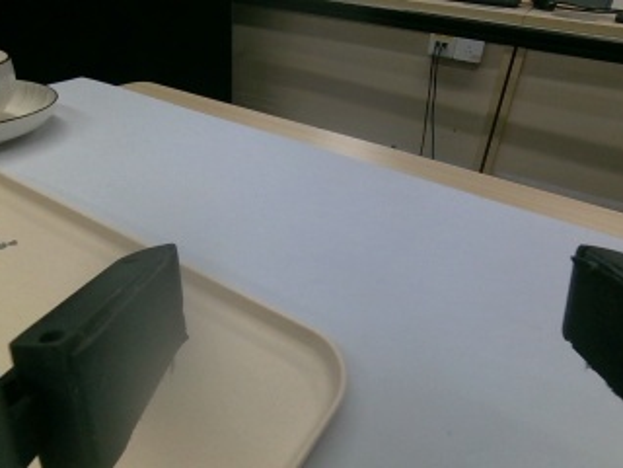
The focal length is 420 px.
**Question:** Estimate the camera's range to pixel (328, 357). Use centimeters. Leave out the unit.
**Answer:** 21.5

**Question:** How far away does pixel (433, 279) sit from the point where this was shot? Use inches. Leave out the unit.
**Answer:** 11.1

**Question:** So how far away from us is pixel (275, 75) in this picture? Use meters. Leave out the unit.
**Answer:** 1.709

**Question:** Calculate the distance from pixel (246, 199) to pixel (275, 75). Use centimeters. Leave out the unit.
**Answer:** 148.2

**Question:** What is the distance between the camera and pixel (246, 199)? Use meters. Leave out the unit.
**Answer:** 0.360

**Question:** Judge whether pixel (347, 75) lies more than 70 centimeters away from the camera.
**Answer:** Yep

